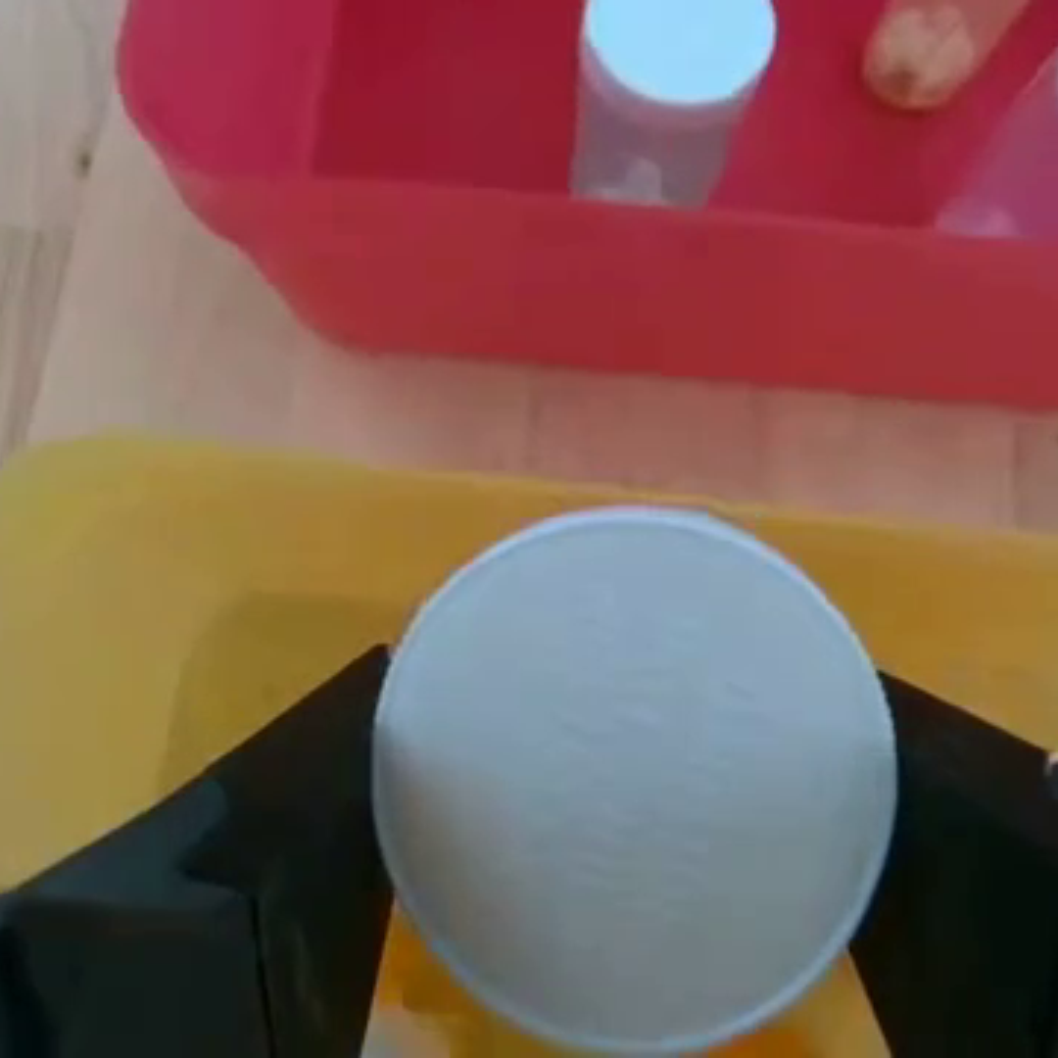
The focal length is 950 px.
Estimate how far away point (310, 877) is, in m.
0.067
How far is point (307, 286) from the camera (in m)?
0.149
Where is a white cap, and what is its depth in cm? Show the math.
Location: (642, 762)
Endpoints: (374, 781), (894, 781)
Size in the image = 894 - 374 = 520 px
Physical size ~ 4.4 cm
Depth = focal length * physical size / size in the image = 950 * 4.4 / 520 = 8.0 cm
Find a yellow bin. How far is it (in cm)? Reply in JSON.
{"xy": [98, 556], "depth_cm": 14.4}
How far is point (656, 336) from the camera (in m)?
0.159
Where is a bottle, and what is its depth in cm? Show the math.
Location: (674, 54)
Endpoints: (580, 93), (744, 105)
Size in the image = sqrt((744 - 580)**2 + (105 - 93)**2) = 164 px
Physical size ~ 2.4 cm
Depth = focal length * physical size / size in the image = 950 * 2.4 / 164 = 13.9 cm
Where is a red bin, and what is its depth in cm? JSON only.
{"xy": [354, 121], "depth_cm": 19.5}
